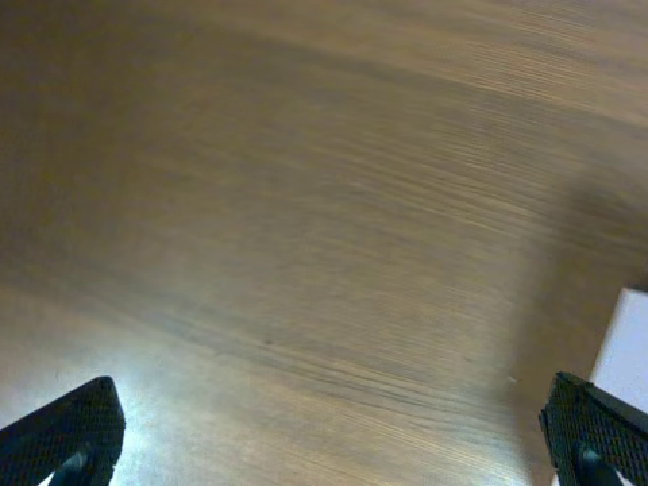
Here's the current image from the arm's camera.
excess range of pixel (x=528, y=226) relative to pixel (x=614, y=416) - 10.4 in
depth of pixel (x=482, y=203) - 13.4 in
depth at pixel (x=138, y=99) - 15.3 in
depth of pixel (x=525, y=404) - 13.4 in
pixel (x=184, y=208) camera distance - 15.1 in
